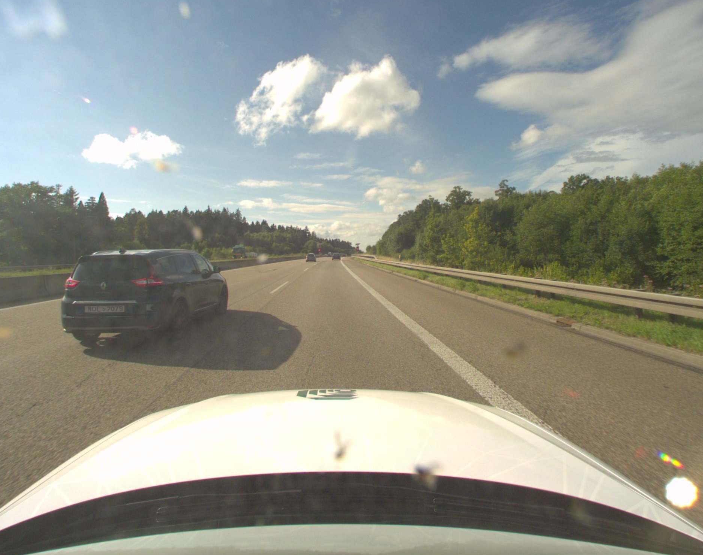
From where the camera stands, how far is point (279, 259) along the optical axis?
71.4 metres

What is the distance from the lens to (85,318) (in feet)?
13.3

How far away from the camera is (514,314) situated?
9005 millimetres

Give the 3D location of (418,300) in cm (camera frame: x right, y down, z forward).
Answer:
(199, 69, 1146)

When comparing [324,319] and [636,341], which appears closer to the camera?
[636,341]

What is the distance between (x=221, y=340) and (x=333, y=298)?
6135mm

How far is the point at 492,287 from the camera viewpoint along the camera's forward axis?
11993 mm

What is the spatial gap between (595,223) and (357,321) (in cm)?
5018

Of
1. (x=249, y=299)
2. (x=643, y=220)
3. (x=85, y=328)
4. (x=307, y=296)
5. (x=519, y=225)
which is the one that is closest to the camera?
(x=85, y=328)

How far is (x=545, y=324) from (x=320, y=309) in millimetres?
5113

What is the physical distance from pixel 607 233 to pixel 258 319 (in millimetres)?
46324

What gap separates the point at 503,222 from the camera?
63.3 m

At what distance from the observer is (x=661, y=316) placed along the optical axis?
7.21 m

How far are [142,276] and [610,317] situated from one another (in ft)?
28.6

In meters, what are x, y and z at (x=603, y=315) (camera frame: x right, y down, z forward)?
(5.20, 0.75, 8.14)

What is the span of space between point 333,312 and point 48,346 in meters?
6.00

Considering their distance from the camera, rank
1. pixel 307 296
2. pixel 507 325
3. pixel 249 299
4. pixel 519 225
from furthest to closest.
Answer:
pixel 519 225 > pixel 307 296 > pixel 249 299 > pixel 507 325

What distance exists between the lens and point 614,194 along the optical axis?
50.8m

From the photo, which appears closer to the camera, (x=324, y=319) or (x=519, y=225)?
(x=324, y=319)

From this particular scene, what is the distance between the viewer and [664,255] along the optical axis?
38.1m

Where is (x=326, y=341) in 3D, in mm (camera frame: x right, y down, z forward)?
(-470, 1077, 6335)

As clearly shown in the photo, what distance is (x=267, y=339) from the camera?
6.37m

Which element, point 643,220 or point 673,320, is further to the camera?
point 643,220
